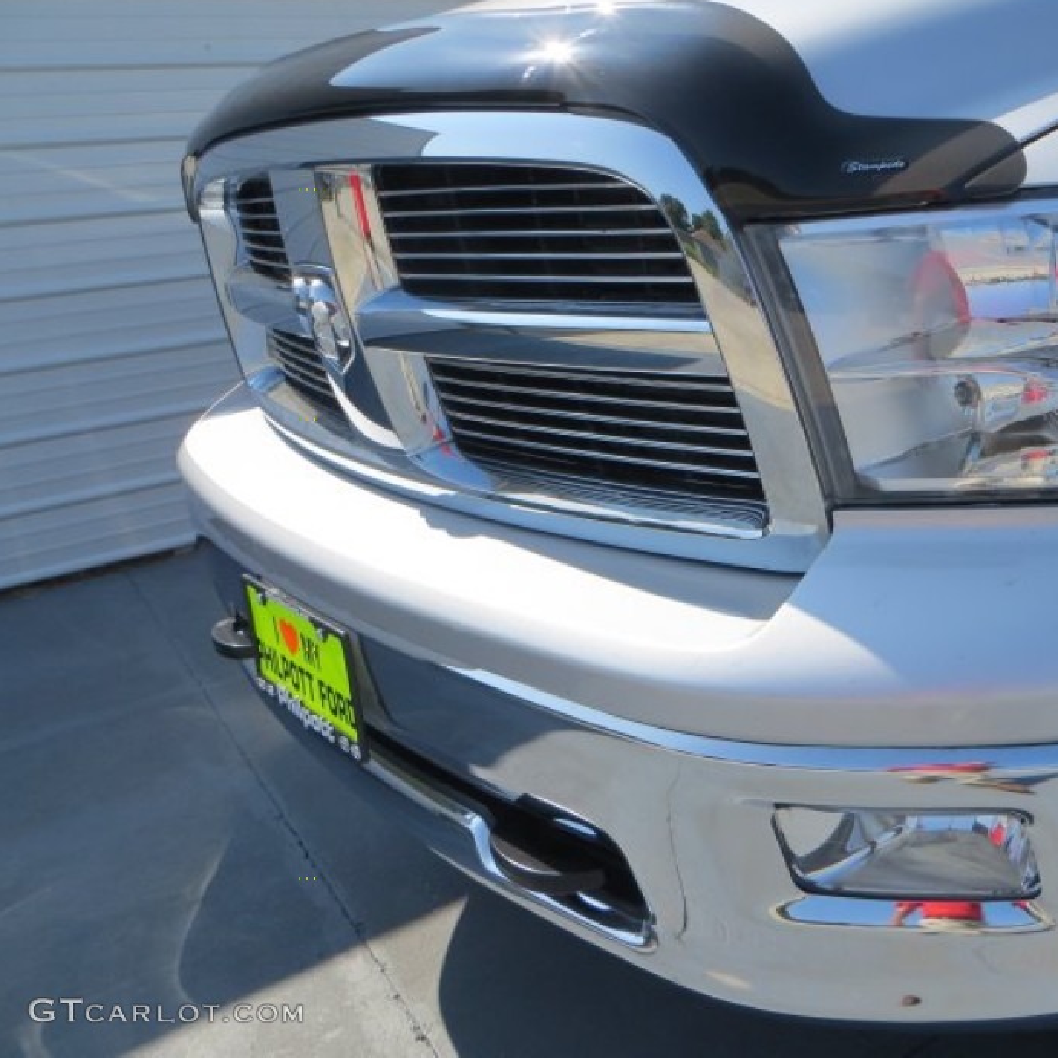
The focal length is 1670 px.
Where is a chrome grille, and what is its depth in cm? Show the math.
Pixel: (516, 328)
Edges: (201, 167), (818, 483)
Size in the image = sqrt((818 - 201)^2 + (483 - 167)^2) = 693 px
True size ≈ 69.0 cm
Depth = focal length * true size / size in the image = 1670 * 69.0 / 693 = 166.3 cm
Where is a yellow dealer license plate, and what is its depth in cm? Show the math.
Pixel: (306, 668)
Edges: (251, 579), (362, 760)
Size in the image = sqrt((362 - 251)^2 + (760 - 579)^2) = 212 px
True size ≈ 24.4 cm
Depth = focal length * true size / size in the image = 1670 * 24.4 / 212 = 192.2 cm
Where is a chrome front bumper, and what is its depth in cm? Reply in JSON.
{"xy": [847, 675], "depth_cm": 133.9}
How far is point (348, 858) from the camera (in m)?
2.530
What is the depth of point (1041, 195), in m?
1.369
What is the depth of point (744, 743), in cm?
138.5
